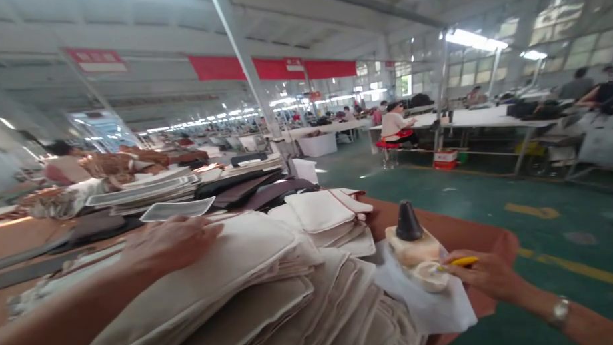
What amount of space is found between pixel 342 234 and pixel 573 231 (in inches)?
78.76

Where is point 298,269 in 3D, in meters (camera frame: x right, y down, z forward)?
(-0.015, 0.226, 0.347)

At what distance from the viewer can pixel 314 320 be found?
26.7 cm

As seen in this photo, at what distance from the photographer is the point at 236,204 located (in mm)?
1137

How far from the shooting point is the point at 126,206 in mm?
1397

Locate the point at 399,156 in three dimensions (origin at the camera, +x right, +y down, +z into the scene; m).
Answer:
(1.776, -0.408, 3.862)

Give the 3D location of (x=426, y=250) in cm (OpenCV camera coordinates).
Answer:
(28.7, 24.7, 43.0)

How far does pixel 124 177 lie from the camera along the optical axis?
1749 millimetres

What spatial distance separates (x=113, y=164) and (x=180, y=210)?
0.882 metres

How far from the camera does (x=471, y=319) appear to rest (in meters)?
0.278

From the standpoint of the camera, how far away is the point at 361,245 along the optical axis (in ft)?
1.824

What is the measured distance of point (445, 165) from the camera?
2.984 metres

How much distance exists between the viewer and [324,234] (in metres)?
0.604

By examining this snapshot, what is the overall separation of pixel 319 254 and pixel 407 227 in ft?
0.737

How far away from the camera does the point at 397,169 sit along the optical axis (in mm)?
3664

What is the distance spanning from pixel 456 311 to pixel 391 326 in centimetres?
16.1
